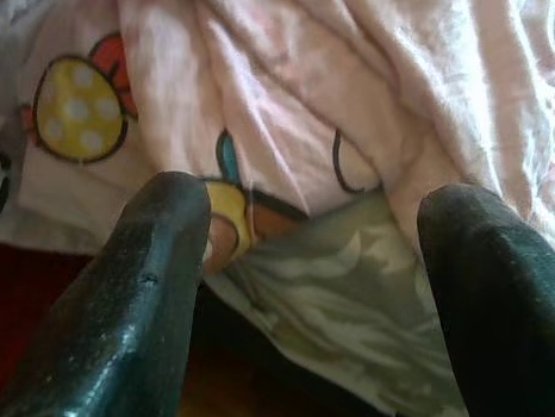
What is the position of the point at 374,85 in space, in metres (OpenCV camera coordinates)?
(0.061, -0.078, 0.297)

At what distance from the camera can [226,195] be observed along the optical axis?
27.7 centimetres

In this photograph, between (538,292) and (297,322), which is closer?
(538,292)

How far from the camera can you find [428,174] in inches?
11.43

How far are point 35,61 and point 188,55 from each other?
107mm

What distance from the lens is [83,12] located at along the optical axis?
0.299 meters

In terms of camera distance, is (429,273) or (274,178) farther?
(274,178)

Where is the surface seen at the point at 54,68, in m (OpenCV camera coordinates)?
(-0.143, -0.089, 0.299)

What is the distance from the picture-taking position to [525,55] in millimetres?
308

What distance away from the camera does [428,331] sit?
0.345m

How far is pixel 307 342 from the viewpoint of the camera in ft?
1.390

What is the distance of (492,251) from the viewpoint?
7.2 centimetres

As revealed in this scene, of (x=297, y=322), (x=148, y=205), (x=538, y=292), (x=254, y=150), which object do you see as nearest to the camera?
(x=538, y=292)

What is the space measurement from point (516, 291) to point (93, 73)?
28.9 centimetres

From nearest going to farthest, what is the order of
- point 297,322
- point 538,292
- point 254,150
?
point 538,292
point 254,150
point 297,322

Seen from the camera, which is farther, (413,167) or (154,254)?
(413,167)

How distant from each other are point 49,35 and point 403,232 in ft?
0.859

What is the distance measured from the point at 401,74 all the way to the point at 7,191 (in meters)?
0.277

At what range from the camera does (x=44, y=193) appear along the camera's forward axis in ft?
1.043

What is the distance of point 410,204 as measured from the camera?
298mm

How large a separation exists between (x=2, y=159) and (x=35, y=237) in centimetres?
6.3

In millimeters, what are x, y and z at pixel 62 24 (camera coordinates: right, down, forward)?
(-139, -119, 301)

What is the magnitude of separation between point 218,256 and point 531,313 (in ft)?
0.763
